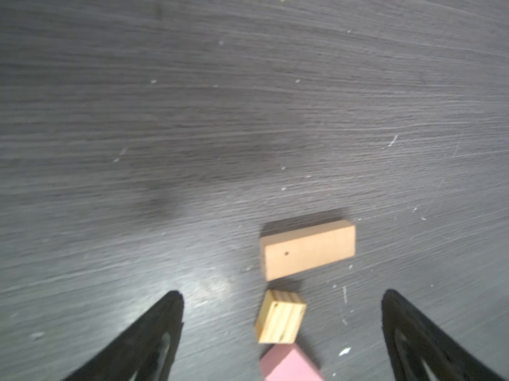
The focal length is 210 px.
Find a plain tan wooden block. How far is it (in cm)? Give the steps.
Position in the image: (298, 250)
Edge pixels: (304, 228), (312, 267)
Span in the image = √((312 - 304)² + (267 - 228)²) = 40 px
Physical span ≈ 2.8 cm
Distance = focal length · physical span / span in the image = 210 · 2.8 / 40 = 14.7 cm
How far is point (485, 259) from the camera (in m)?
0.274
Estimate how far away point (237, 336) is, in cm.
15.9
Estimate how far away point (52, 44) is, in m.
0.103
